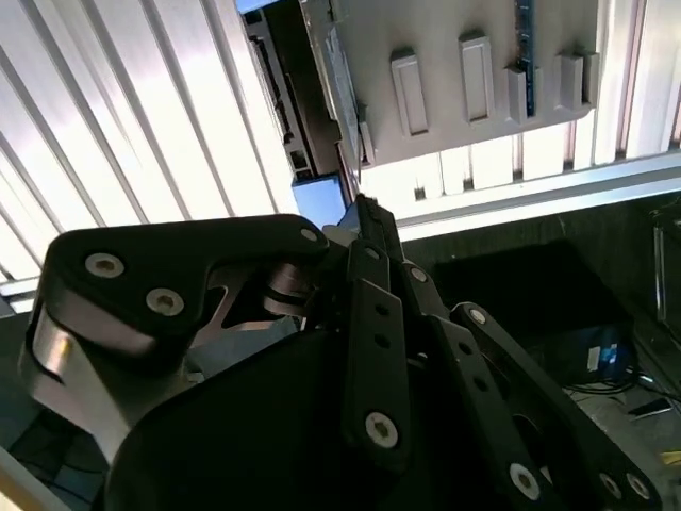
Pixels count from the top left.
Operator: what is distance of pixel (519, 491) to the camera
In centimeters, please. Round it.
Robot: 6 cm
Operator: Does the gap between the lens and pixel (386, 170) exceed 10 cm? Write 1 for yes and 0 for no.
Robot: 1
Operator: Camera-to-pixel (593, 213) range (centimeters)? Round it.
Robot: 123 cm
Operator: the camera and pixel (584, 346) less than 50 cm apart? Write 1 for yes and 0 for no.
Robot: 0
Operator: Is pixel (275, 246) less than 20 cm out from the lens? Write 1 for yes and 0 for no.
Robot: 1
Operator: Distance of pixel (646, 194) from camera < 62 cm? Write 1 for yes and 0 for no.
Robot: 1
Operator: How far is it from pixel (386, 170) over to pixel (519, 491) (centimeters)? Round it.
Robot: 29 cm
Operator: Please report the distance between the lens and pixel (494, 37). In centimeters, please. Round it.
Robot: 28 cm
